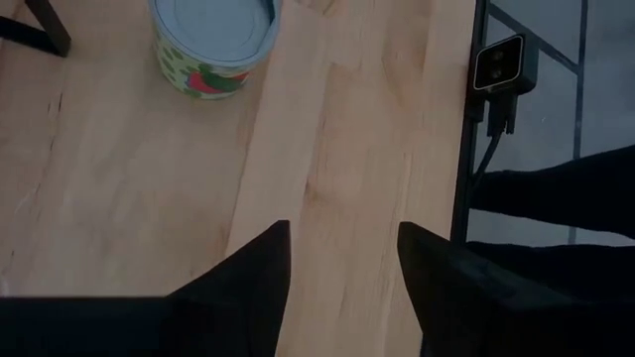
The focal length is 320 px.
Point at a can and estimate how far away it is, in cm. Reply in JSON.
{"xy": [214, 34], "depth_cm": 16.6}
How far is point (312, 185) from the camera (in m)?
0.239
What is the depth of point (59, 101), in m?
0.176
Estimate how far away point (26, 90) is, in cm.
17.0
